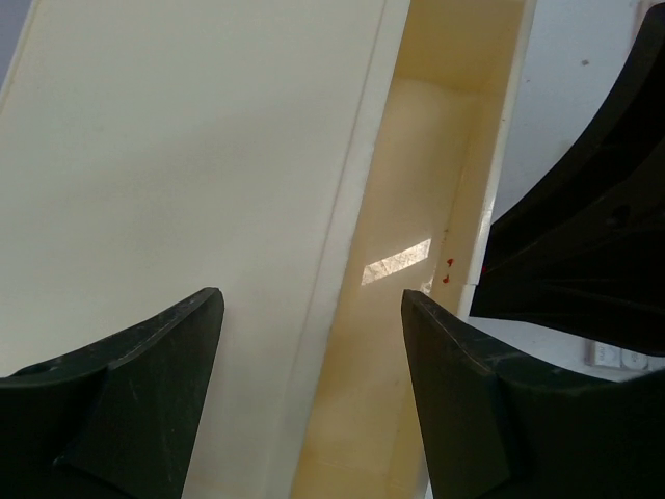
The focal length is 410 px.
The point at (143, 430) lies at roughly 3.5 inches from the camera.
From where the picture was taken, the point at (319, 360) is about 5.8 inches away.
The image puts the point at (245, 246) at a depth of 6.2 inches.
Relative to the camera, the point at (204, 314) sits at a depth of 5.1 inches.
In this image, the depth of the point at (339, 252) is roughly 6.0 inches.
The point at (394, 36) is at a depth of 6.3 inches.
